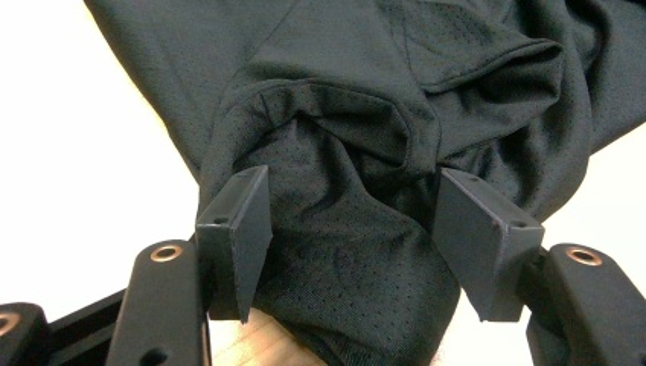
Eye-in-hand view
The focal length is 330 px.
The depth at the spot at (342, 116) is 10.6 cm.
The photo places the spot at (361, 130) at a depth of 10.4 cm.
The spot at (282, 284) sits 8.5 cm from the camera.
Seen from the camera, the spot at (51, 194) lies at a depth of 11.1 cm.
The spot at (282, 284) lies at a distance from the spot at (44, 250) of about 7.7 cm.
